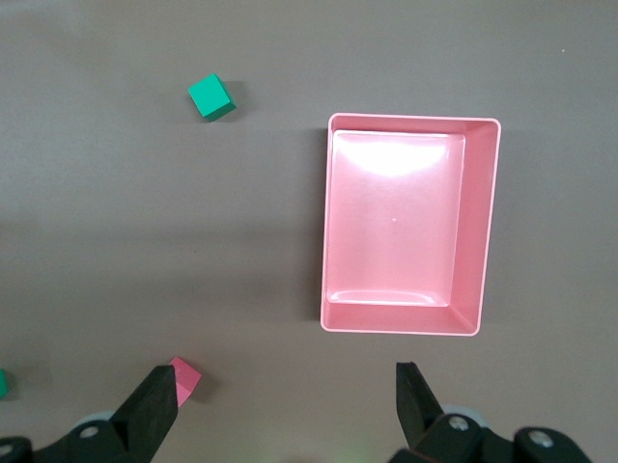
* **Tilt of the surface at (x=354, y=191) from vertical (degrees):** 89
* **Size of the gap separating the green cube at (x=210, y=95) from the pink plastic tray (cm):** 15.2
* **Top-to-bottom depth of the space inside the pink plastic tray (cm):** 9.3
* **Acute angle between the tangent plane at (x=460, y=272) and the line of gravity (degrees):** 5
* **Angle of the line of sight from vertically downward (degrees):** 9
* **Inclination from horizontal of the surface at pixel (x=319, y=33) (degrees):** 0
